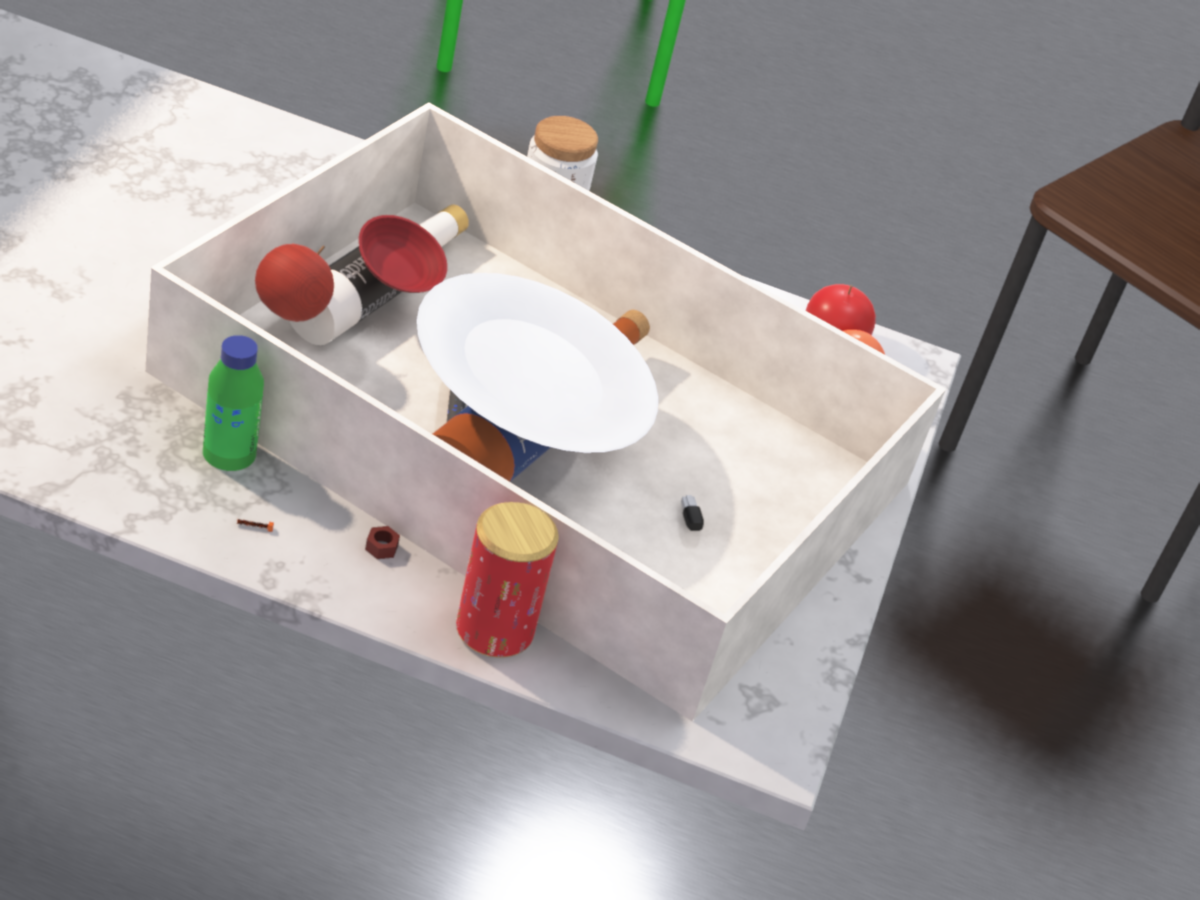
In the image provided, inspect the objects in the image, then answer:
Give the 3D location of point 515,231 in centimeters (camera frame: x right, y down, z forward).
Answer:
(-8.6, -22.1, 204.4)

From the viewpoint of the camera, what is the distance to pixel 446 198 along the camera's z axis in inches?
81.72

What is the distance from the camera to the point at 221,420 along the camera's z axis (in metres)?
1.725

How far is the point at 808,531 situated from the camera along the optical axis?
1.670 metres

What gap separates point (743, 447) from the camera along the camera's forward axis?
1.915 metres

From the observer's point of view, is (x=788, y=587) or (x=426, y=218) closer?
(x=788, y=587)

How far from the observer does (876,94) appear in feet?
12.544

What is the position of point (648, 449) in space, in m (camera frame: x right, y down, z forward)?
(0.045, 0.000, 1.887)

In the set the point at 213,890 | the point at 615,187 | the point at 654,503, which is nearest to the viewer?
the point at 654,503

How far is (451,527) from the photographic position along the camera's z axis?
1.703 m

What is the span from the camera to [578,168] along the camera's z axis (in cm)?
203.6

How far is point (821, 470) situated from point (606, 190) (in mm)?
1582

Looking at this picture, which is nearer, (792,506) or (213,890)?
(792,506)

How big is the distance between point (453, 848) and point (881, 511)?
0.758 m

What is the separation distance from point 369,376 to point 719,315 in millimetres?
342

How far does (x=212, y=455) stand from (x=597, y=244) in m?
0.459

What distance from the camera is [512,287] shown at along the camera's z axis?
185.8cm
